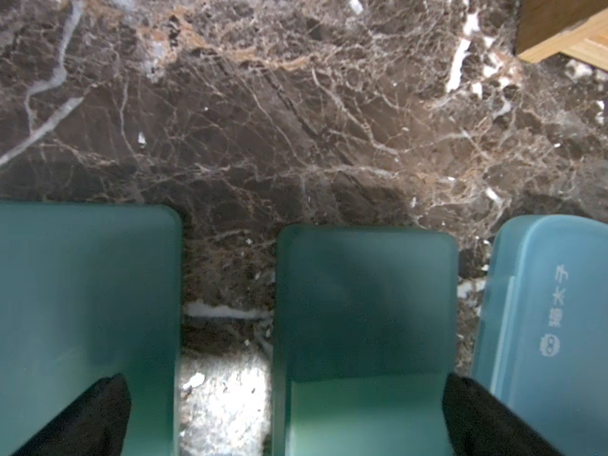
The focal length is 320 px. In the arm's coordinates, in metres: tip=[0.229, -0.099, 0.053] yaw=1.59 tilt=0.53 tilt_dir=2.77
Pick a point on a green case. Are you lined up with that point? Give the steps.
Green case: pixel (54, 288)
Going straight down, the gripper lands at: (280, 367)
Gap right in the picture ≈ -0.069 m
Gap up in the picture ≈ 0.029 m
Picture right, in the arm's axes = (cos(yaw), sin(yaw)) = (cos(1.59), sin(1.59)) = (-0.019, 1.000)
Picture up, in the arm's axes = (-sin(yaw), cos(yaw)) = (-1.000, -0.019)
Move = gap right × picture right + gap up × picture up = -0.069 × (-0.019, 1.000) + 0.029 × (-1.000, -0.019) = (-0.028, -0.070) m
New position = tip + move = (0.229, -0.099) + (-0.028, -0.070) = (0.201, -0.169) m
Distance to move = √((-0.028)² + (-0.070)²) = 0.075 m
Lined up (within 0.02 m)? 0.075 ≥ 0.02, so no
